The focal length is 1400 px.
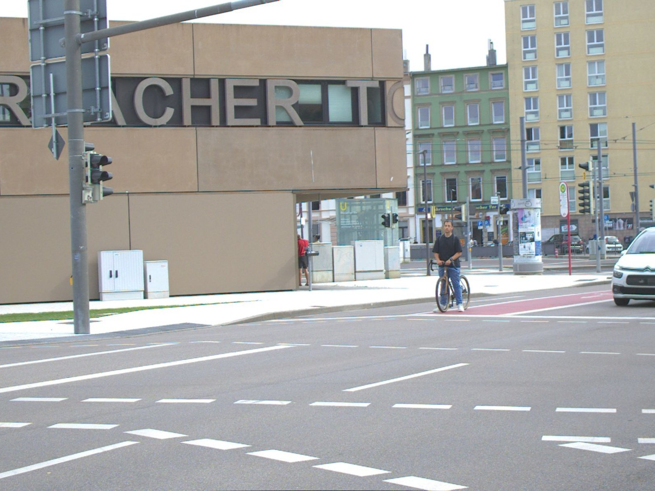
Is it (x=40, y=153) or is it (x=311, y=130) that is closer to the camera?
(x=40, y=153)

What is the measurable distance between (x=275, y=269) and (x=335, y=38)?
22.5ft

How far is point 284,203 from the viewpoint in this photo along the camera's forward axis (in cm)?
3958

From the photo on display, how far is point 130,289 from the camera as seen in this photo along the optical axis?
3733cm

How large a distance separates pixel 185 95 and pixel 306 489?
31.2 meters

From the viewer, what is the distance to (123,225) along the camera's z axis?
37.8 meters

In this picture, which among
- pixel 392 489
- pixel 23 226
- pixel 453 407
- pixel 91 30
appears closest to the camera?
pixel 392 489

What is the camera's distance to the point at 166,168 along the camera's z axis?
3830 cm

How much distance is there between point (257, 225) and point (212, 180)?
5.92ft

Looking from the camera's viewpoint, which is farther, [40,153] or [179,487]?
[40,153]

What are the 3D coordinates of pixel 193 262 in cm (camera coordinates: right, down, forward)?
(-368, 46, 3857)

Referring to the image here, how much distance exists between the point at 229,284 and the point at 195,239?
62.6 inches

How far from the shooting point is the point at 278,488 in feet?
27.6

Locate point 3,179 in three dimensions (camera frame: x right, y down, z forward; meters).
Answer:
(-8.45, -1.72, 36.57)

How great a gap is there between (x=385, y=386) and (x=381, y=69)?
2769 cm

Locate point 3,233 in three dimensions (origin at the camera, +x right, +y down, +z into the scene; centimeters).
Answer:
(-845, -30, 3652)

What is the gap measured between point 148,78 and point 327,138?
17.9 feet

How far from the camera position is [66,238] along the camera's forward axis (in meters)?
37.2

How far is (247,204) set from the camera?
128ft

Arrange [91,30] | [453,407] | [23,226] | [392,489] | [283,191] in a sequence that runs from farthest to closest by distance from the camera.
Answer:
[283,191], [23,226], [91,30], [453,407], [392,489]

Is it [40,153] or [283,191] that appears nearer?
[40,153]

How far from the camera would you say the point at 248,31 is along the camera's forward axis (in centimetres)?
3925

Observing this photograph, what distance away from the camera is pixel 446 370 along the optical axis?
607 inches
